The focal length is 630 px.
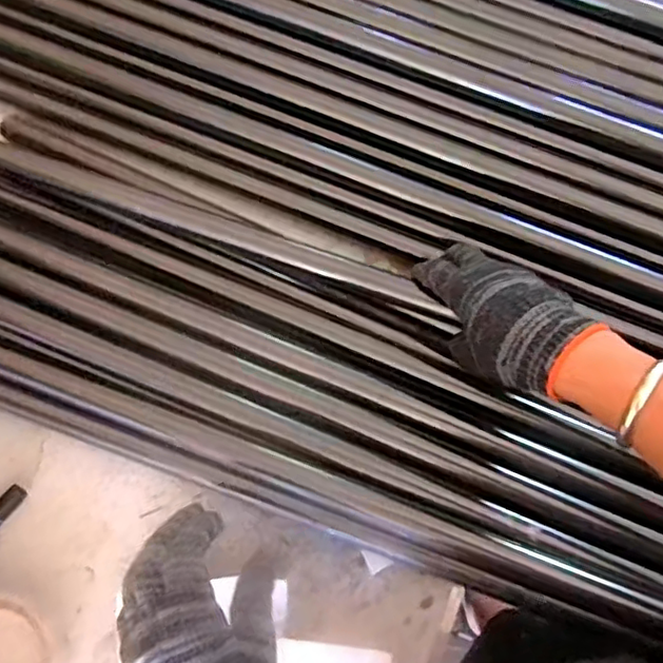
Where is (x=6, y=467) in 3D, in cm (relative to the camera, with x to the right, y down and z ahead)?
(-24.1, 10.1, 49.1)

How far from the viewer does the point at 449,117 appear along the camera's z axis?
1.793 feet

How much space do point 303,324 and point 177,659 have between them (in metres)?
0.24

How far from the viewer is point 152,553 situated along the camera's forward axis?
0.39 metres

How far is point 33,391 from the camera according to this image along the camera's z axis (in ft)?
1.60

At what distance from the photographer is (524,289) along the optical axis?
0.42m

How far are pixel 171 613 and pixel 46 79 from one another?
0.47 m

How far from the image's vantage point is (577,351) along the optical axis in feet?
1.26

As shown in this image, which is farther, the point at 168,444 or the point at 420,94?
the point at 420,94

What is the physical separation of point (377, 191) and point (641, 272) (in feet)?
0.76

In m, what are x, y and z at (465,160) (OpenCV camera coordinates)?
(0.118, -0.150, 0.541)

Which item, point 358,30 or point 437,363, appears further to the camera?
point 358,30

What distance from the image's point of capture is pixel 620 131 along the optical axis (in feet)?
1.73

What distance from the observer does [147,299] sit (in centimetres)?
49.1

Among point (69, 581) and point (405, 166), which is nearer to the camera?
point (69, 581)

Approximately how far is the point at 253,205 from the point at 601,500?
14.52 inches

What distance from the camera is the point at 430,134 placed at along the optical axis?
550 millimetres

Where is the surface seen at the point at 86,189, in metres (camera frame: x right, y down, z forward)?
(-0.204, -0.120, 0.538)

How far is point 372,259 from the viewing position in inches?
21.32

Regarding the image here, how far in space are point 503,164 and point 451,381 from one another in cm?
20.0

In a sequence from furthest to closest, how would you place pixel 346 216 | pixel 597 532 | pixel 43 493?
pixel 346 216, pixel 43 493, pixel 597 532

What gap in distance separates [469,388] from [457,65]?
0.977ft

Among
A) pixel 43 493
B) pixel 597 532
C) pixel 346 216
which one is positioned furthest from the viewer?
pixel 346 216
